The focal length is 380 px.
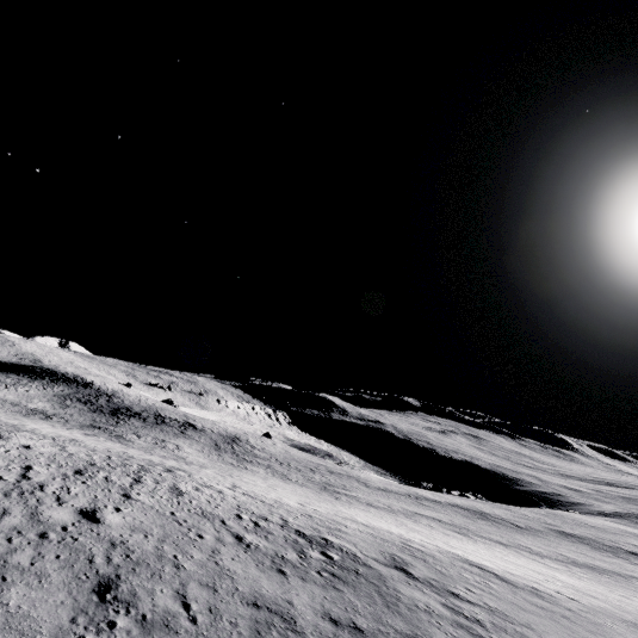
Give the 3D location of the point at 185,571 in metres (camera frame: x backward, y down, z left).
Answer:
(-11.04, 7.61, 4.03)

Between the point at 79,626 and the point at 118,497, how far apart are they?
331 inches

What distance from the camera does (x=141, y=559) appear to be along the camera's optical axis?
11.1m

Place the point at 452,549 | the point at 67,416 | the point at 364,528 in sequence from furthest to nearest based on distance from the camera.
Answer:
the point at 67,416
the point at 452,549
the point at 364,528

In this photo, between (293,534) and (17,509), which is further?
(293,534)

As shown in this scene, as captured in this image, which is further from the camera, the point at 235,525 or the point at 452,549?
the point at 452,549

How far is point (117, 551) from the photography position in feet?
36.8

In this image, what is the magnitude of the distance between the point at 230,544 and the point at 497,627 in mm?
9307

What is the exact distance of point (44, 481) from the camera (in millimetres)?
15200

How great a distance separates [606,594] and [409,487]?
137ft

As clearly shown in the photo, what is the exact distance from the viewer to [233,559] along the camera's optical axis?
41.2 feet

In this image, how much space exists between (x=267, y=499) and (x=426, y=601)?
1286cm

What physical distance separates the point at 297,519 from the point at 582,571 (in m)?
25.4

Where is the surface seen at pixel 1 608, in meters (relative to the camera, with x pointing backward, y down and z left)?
(-7.80, 6.36, 6.94)

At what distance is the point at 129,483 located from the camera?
17.8 meters

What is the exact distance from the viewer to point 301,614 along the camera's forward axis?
1041 centimetres

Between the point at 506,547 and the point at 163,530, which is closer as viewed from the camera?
the point at 163,530

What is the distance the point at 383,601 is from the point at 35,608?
32.2ft

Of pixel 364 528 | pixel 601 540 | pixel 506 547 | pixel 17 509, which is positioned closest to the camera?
pixel 17 509

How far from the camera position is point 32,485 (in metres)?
14.4

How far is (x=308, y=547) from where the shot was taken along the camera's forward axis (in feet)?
51.0

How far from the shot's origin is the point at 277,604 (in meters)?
10.6

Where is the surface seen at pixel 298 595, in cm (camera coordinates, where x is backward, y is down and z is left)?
(-1135, 841, 66)
